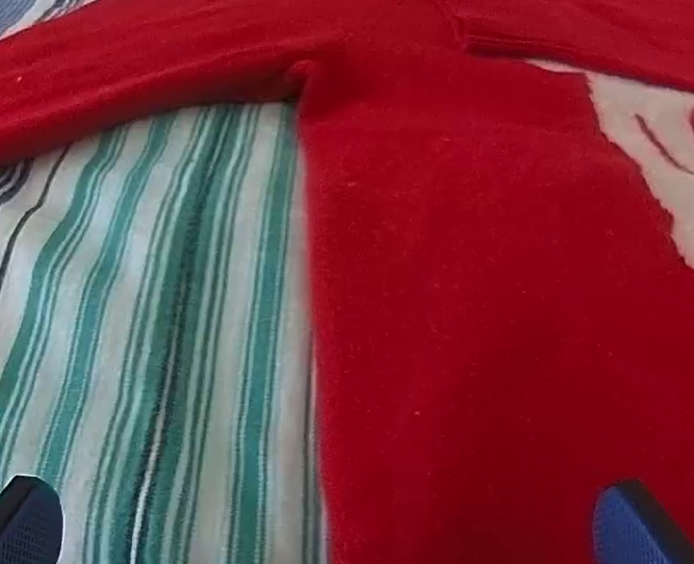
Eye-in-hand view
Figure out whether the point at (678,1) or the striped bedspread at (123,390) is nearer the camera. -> The striped bedspread at (123,390).
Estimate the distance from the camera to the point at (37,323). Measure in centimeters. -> 17.2 centimeters.
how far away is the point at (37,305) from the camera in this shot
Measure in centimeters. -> 17.5 centimeters.
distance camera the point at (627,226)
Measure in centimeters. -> 18.7 centimeters.
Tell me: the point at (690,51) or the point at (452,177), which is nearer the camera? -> The point at (452,177).
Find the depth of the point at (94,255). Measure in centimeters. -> 18.8 centimeters.
